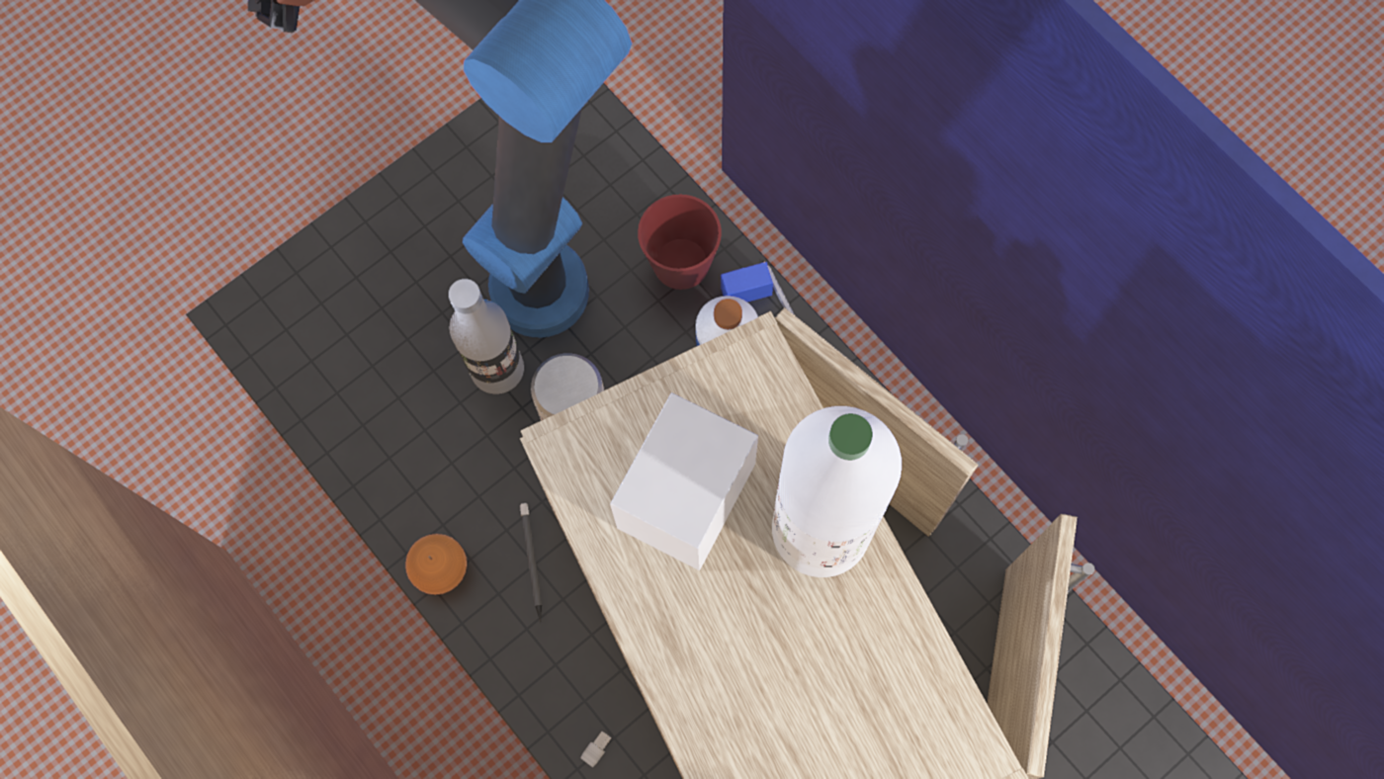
Is the block at x=747, y=283 less than 8ft away from where the picture was taken? (Y/N)
Y
Let me know the depth of the cup at x=679, y=239.
6ft
The point at x=704, y=177: how much farther than the plug at x=595, y=749?
3ft
How far off is the point at x=126, y=47 from whoever took this picture?
9ft
What depth would a depth sensor at the camera report for the bottle at x=484, y=339?
5ft
